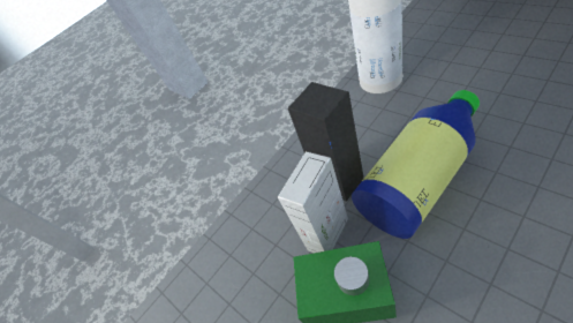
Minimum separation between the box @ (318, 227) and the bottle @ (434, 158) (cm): 1
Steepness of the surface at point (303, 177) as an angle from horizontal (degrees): 0
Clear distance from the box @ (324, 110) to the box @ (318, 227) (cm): 2
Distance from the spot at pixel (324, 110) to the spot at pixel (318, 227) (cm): 10
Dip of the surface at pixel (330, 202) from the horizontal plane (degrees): 90
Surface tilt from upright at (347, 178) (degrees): 0
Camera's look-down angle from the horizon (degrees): 48
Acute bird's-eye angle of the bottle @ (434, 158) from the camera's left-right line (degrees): 48
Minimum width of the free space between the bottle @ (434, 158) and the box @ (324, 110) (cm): 2
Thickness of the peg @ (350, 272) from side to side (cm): 3
